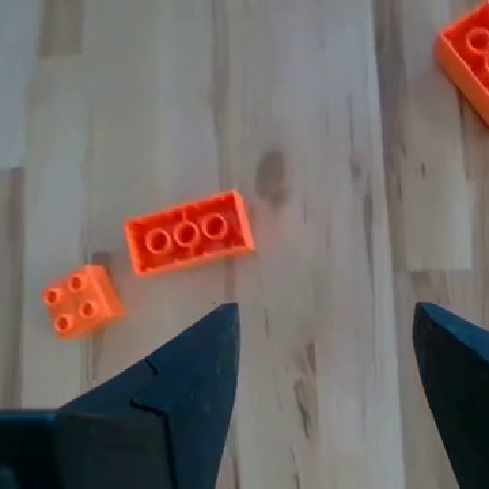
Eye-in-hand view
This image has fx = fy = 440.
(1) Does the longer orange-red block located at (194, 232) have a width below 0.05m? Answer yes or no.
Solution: yes
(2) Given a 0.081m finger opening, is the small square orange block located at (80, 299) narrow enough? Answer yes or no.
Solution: yes
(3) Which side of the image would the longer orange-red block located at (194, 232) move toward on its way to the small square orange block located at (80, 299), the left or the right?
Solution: left
